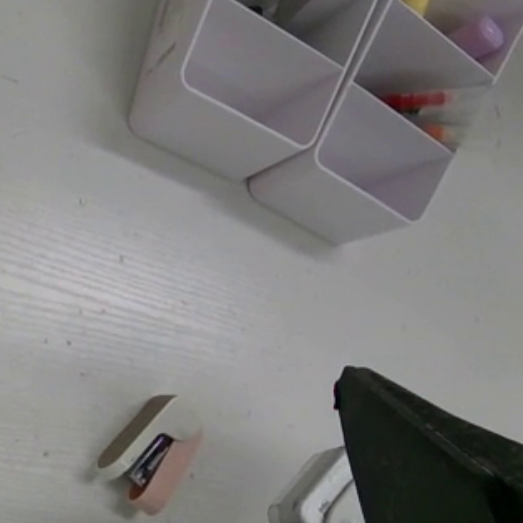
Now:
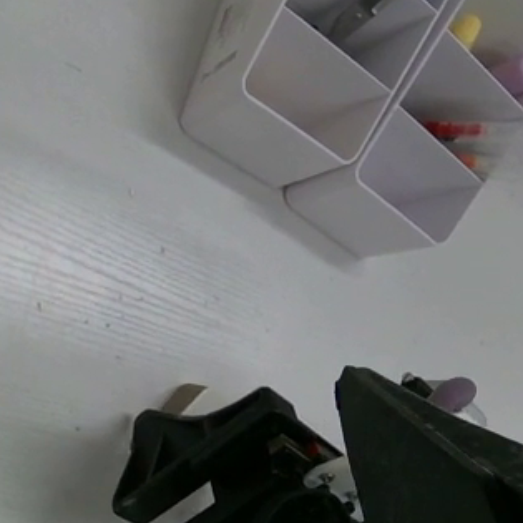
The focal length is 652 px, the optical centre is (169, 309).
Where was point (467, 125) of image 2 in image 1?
[430, 94]
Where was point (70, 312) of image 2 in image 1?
[27, 333]
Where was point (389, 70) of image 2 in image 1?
[340, 46]
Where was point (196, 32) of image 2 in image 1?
[138, 28]
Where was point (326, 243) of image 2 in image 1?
[298, 233]
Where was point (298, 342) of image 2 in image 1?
[277, 340]
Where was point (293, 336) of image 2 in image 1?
[271, 333]
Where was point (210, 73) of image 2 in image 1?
[152, 70]
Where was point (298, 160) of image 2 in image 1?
[253, 149]
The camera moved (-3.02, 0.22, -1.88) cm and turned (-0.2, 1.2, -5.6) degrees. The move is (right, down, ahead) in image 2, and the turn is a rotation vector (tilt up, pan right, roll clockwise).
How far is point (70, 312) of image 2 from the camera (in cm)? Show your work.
Same point in image 1: (27, 333)
Lens distortion: small
Without the rotation = (27, 333) rotated by (0.2, -1.2, 5.6) degrees = (11, 316)
Disparity in x = 11 - 70 = -59 px
Pixels from centre = 11 - 169 = -158 px
Depth = (focal length × move right - pixels from centre × move ahead) / disparity = (652 × (-3.02) - (-158) × (-1.88)) / (-59) = (-1969.04 - 297.04) / (-59) = -2266.08 / (-59) = 38.4 cm
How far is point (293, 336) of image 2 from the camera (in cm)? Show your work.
Same point in image 1: (271, 333)
Lens distortion: small
Without the rotation = (271, 333) rotated by (0.2, -1.2, 5.6) degrees = (254, 340)
Disparity in x = 254 - 293 = -39 px
Pixels from centre = 254 - 169 = 85 px
Depth = (focal length × move right - pixels from centre × move ahead) / disparity = (652 × (-3.02) - 85 × (-1.88)) / (-39) = (-1969.04 - (-159.8)) / (-39) = -1809.24 / (-39) = 46.4 cm
